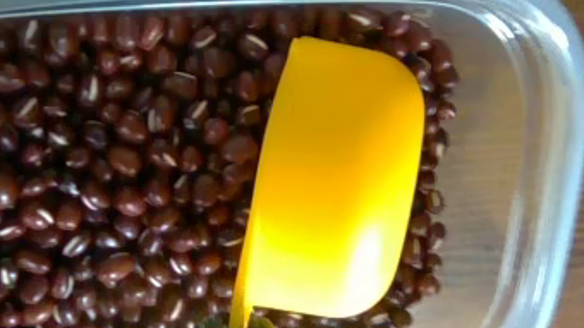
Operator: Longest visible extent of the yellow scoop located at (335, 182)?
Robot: Approximately 5.4 cm.
